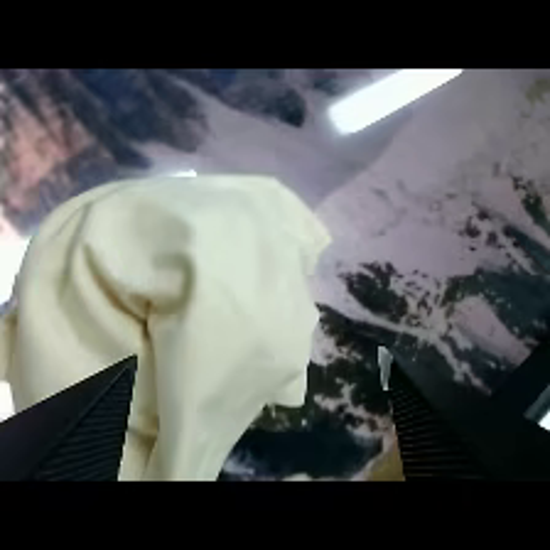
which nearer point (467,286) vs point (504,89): point (467,286)
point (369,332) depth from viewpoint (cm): 57.4
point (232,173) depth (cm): 54.2
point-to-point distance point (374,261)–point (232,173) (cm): 17.1
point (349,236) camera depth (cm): 58.9
